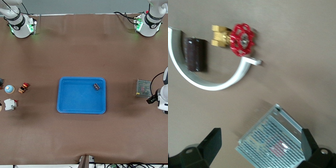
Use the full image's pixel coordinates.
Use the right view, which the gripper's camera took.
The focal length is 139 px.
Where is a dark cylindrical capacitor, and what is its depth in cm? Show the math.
Pixel: (195, 54)
Edges: (195, 38), (195, 71)
Size in the image = 71 - 38 = 33 px
Physical size ≈ 6.2 cm
Distance from the camera = focal length × physical size / size in the image = 139 × 6.2 / 33 = 26.1 cm
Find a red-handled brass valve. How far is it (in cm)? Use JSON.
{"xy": [238, 39], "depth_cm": 20.6}
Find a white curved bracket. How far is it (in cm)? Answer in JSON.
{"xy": [208, 82], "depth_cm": 28.5}
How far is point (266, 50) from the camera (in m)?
0.244
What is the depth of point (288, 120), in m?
0.257
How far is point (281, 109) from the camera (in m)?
0.263
